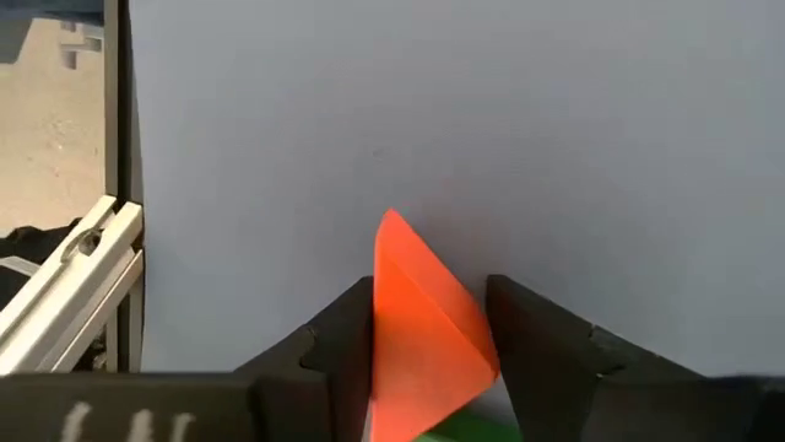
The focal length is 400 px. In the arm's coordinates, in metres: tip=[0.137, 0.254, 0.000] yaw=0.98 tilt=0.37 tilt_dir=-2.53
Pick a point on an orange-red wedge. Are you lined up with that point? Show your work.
Orange-red wedge: at (418, 332)
Spot straight below the gripper: (433, 291)
Offset right in the image ≈ 0.003 m
Offset up in the image ≈ 0.001 m
Image right, in the arm's axes = (cos(yaw), sin(yaw)) = (cos(0.98), sin(0.98)) = (0.557, 0.830)
Image up, in the arm's axes = (-sin(yaw), cos(yaw)) = (-0.830, 0.557)
Move = offset right × image right + offset up × image up = 0.003 × (0.557, 0.830) + 0.001 × (-0.830, 0.557) = (0.001, 0.003) m
New position = tip + move = (0.137, 0.254) + (0.001, 0.003) = (0.138, 0.257) m
Distance to move = √(0.001² + 0.003²) = 0.003 m
Lined up (within 0.02 m)? 0.003 < 0.02, so yes
